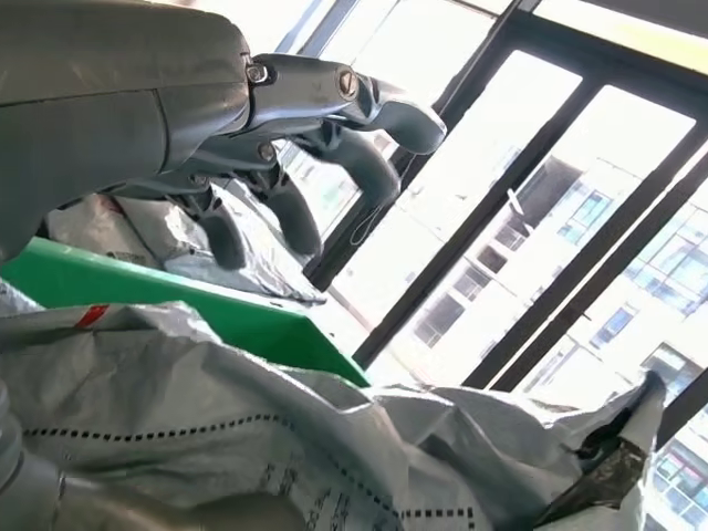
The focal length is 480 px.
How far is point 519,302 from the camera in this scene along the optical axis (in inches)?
102.28

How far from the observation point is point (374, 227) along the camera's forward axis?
306.6 cm

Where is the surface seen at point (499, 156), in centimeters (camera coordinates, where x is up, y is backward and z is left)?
(62.0, -279.8, -82.1)

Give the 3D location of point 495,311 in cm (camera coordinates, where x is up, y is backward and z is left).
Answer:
(-24.9, -265.1, -75.5)

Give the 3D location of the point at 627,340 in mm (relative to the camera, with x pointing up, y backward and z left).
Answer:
(-348, -2317, -1266)

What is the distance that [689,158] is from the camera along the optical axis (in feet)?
7.64

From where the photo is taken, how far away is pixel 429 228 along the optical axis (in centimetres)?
292.1

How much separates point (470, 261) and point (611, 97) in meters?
1.10

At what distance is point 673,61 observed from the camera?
96.42 inches

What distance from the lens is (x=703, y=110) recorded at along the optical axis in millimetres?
2339

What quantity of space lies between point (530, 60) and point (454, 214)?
3.184ft

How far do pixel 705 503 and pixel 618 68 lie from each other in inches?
81.12

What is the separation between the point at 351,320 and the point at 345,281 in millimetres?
258

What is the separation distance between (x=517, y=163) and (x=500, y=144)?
0.17 m

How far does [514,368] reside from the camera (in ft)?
8.19

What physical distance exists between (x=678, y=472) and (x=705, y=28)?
79.16 inches

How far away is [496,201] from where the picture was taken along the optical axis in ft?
8.97

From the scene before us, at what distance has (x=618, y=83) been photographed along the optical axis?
8.403 ft
